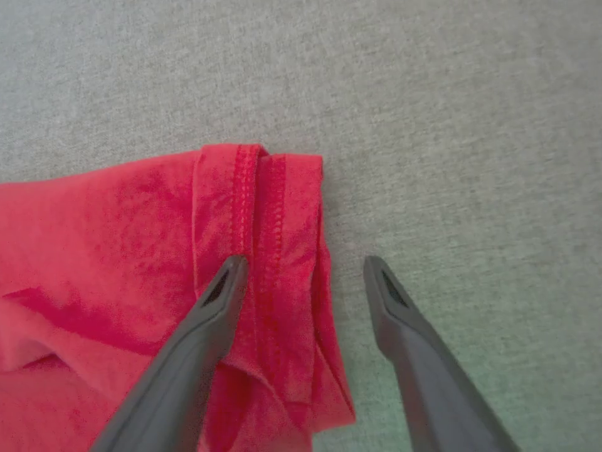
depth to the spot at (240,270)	9 cm
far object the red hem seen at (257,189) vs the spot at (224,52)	the spot at (224,52)
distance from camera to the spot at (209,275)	10 cm
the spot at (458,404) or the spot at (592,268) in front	the spot at (458,404)
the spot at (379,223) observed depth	11 cm
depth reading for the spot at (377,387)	10 cm
